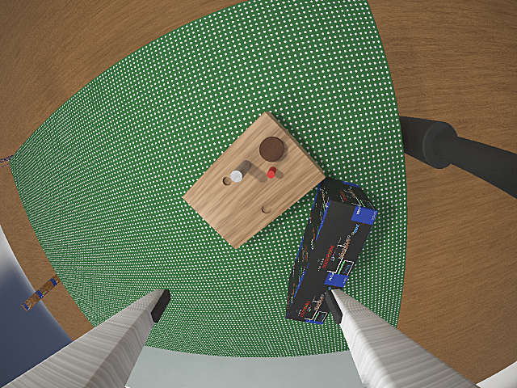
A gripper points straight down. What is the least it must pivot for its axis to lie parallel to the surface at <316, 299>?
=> 90 degrees.
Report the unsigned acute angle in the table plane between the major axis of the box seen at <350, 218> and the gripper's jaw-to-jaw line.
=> 79 degrees.
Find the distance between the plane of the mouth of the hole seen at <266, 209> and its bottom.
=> 5 millimeters.
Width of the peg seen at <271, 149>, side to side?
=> 38 millimeters.
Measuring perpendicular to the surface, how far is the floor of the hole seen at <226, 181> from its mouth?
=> 7 millimeters.
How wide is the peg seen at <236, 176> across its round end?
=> 17 millimeters.
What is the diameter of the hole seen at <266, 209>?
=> 17 millimeters.
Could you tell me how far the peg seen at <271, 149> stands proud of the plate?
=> 11 millimeters.
